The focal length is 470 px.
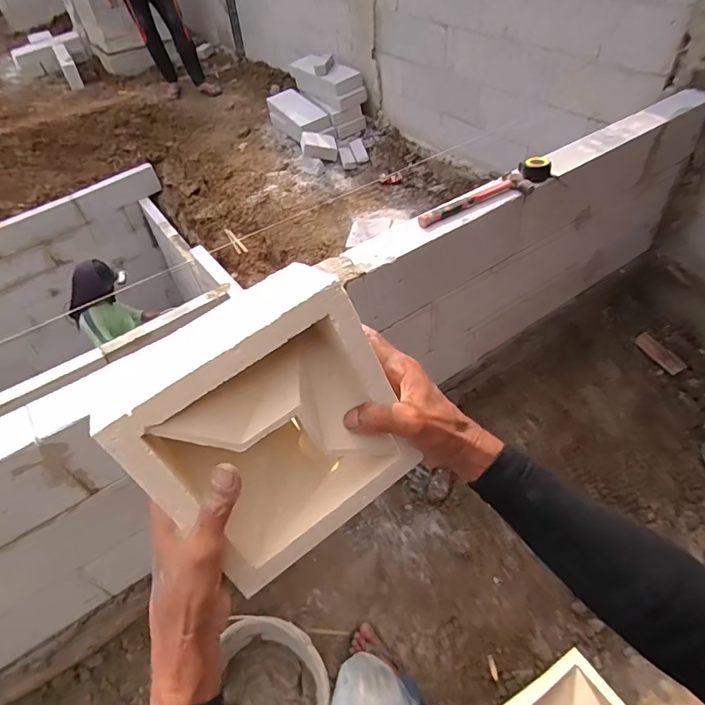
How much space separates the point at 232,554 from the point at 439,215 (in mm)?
882

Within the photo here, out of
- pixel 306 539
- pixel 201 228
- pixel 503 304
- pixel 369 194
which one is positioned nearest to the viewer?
pixel 306 539

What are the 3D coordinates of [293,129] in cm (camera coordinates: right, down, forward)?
(-31.1, -117.5, 247.8)

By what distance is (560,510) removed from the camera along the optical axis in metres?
0.395

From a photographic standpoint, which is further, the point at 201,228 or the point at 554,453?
the point at 201,228

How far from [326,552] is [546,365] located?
93.9 cm

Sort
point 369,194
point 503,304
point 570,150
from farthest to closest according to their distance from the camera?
point 369,194, point 503,304, point 570,150

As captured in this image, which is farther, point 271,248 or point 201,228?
point 201,228

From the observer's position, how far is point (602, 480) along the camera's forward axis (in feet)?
4.852

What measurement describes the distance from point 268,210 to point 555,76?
1334 mm

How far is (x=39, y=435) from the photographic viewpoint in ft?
2.613

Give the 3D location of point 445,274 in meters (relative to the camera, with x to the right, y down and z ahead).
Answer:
(0.236, -0.198, 1.195)

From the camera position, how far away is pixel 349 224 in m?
2.156

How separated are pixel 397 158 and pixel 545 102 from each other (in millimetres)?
794

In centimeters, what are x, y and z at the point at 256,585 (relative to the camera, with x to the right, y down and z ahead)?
(-8.0, 19.4, 39.1)

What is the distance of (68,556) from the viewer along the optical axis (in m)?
0.933

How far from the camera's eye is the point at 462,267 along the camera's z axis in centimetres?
121.6

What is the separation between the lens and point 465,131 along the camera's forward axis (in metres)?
2.062

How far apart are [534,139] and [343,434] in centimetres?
179.6

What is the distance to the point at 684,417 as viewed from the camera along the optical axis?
157.4cm

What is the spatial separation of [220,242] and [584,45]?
68.22 inches

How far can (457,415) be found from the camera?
41.9 centimetres
